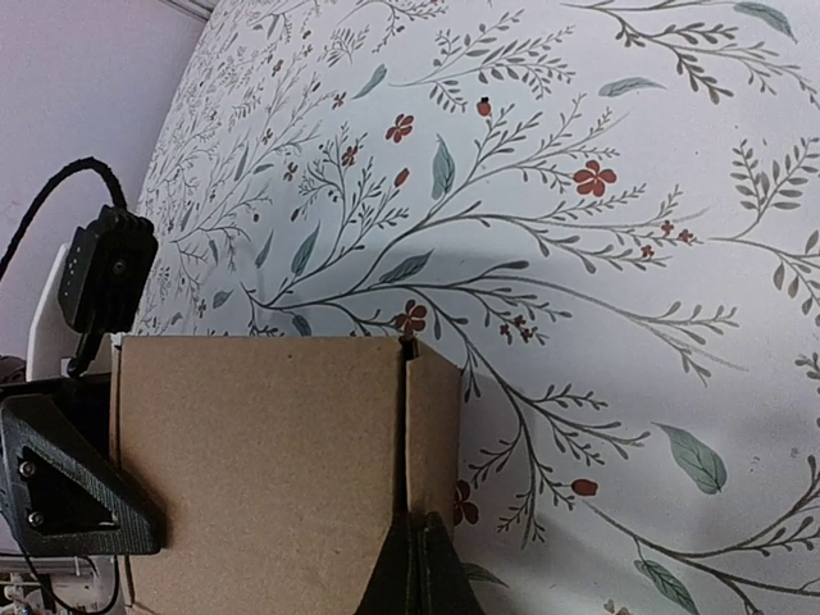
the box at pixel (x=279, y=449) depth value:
0.12 m
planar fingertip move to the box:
0.04 m left, then 0.00 m up
